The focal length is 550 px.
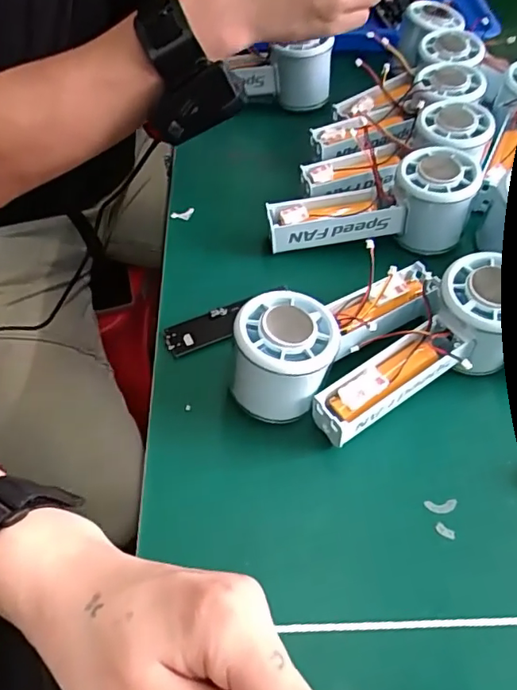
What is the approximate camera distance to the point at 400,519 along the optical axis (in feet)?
0.989

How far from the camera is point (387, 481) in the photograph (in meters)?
0.313

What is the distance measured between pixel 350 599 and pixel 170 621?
109 mm

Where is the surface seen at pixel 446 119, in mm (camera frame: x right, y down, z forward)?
(147, -176, 428)

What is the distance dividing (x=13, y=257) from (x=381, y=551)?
0.518 m

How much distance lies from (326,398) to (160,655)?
0.160 meters

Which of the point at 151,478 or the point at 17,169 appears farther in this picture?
the point at 17,169

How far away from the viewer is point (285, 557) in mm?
283

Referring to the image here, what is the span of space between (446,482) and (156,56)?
340 mm

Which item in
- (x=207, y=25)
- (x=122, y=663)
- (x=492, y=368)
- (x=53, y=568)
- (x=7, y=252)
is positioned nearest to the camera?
(x=122, y=663)

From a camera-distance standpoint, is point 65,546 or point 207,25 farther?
point 207,25

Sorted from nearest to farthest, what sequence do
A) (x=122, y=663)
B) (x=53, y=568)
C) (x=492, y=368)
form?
(x=122, y=663), (x=53, y=568), (x=492, y=368)

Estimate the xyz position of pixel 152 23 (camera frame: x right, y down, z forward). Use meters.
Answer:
(-0.073, -0.220, 0.375)

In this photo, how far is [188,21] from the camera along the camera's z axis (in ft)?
1.252

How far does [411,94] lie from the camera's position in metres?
0.471

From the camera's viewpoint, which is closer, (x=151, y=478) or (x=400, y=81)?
(x=151, y=478)

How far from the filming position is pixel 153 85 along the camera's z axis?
39.7 centimetres

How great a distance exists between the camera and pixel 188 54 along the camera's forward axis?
1.268ft

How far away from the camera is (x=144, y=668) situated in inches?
7.73

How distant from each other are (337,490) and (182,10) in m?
0.331

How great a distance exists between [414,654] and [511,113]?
0.425 m

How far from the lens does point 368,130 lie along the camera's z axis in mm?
462

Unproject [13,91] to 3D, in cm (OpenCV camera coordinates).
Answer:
(-17.5, -18.1, 39.1)
